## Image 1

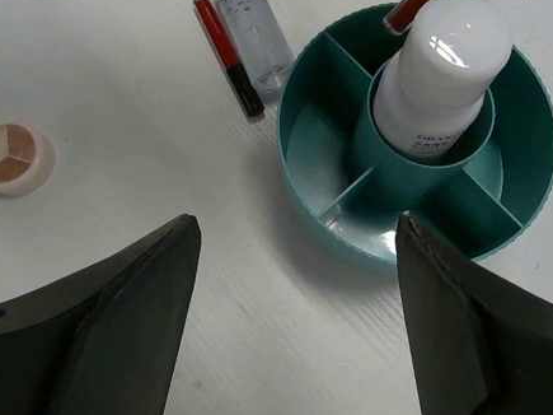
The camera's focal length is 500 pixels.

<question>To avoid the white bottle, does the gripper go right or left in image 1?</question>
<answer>left</answer>
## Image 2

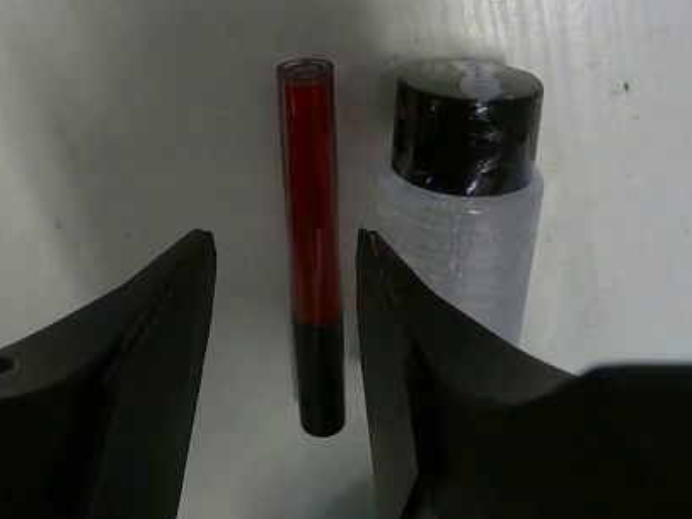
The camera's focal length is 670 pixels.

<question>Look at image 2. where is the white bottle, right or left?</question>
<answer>right</answer>
